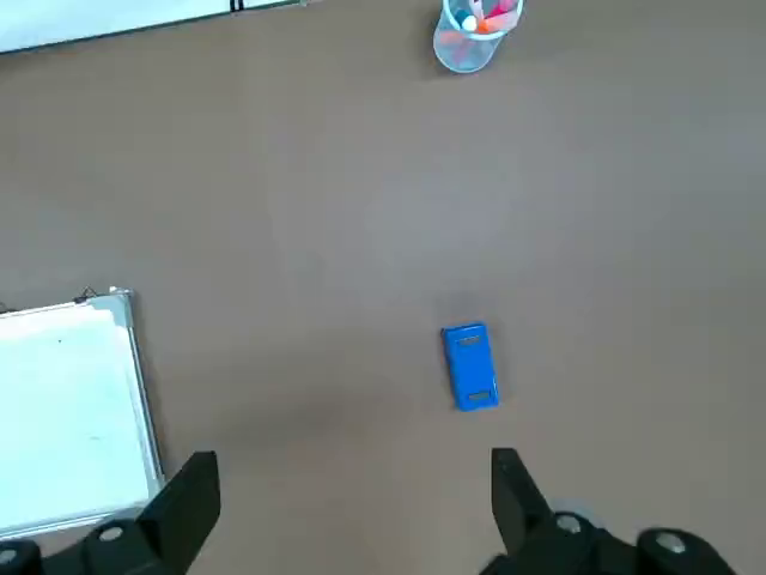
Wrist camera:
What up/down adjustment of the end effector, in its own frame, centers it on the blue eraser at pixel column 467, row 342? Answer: down: 6.2cm
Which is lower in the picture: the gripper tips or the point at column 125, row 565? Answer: the point at column 125, row 565
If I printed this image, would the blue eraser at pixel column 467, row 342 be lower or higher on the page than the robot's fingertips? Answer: higher
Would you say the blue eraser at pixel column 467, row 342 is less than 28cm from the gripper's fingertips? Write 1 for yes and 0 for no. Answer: 0
